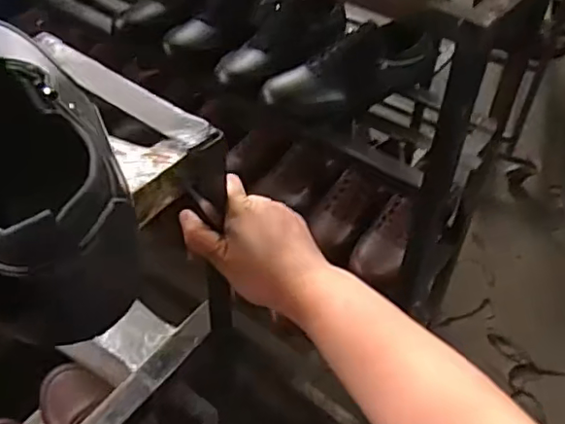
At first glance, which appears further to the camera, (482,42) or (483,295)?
(483,295)

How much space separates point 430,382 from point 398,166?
16.85 inches

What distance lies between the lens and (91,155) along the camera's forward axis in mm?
295

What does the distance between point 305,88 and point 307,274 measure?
428mm

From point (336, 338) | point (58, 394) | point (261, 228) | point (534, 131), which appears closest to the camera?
point (336, 338)

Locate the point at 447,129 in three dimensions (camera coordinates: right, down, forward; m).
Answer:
(0.179, -0.089, 0.622)

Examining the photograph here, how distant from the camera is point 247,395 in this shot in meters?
1.480

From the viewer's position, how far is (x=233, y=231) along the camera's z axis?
44.0 cm

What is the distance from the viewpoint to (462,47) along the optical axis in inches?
21.81

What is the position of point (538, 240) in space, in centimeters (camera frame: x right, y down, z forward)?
(92.4, 10.3, 206.7)

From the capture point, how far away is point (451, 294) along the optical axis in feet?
6.759

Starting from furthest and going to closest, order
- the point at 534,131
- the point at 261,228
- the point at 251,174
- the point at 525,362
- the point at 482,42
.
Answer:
1. the point at 534,131
2. the point at 525,362
3. the point at 251,174
4. the point at 482,42
5. the point at 261,228

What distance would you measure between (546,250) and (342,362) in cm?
188.2

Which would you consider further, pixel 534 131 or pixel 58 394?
pixel 534 131

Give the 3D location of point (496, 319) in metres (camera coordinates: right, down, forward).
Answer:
(0.720, 0.360, 1.942)

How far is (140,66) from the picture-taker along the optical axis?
119.6 centimetres

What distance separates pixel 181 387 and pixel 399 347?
460mm

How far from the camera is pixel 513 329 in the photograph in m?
2.017

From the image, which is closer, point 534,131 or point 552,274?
point 552,274

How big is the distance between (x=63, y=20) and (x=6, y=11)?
0.136 meters

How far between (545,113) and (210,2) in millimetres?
2208

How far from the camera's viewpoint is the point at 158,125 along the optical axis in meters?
0.418

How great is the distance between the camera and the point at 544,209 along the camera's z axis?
7.651 feet
